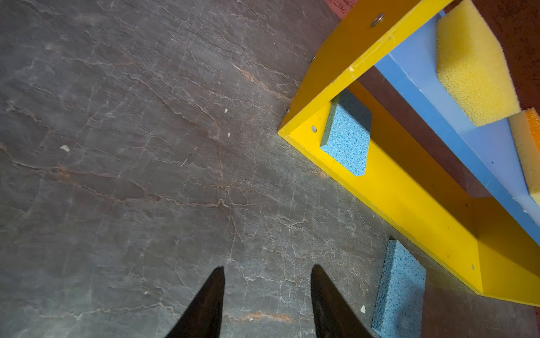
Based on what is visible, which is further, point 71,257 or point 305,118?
point 305,118

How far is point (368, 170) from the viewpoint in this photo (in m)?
0.303

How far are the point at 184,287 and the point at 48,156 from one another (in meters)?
0.144

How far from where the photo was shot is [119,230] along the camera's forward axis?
0.154 m

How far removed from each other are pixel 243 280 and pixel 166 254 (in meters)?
0.075

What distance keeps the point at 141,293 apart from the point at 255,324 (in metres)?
0.105

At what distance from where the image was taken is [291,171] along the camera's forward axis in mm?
250

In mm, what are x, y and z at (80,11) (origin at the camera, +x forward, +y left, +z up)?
(183, 181, 140)

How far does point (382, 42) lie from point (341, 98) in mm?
171

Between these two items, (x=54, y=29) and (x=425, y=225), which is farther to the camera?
(x=425, y=225)

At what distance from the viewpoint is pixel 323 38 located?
365 mm

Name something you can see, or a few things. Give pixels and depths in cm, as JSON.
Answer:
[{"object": "dark stone-look floor", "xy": [146, 146], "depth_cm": 17.9}, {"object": "shelf", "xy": [409, 190], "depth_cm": 34.2}, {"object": "yellow sponge", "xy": [476, 67], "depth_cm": 15.2}]

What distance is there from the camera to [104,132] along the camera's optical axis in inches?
6.57

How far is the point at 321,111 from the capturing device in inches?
11.41

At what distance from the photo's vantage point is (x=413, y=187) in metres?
0.349

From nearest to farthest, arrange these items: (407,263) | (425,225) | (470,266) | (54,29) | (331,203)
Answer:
(54,29), (331,203), (407,263), (425,225), (470,266)

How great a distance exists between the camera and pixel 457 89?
0.546 feet

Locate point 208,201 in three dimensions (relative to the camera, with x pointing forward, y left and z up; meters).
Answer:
(0.192, 0.060, -0.032)
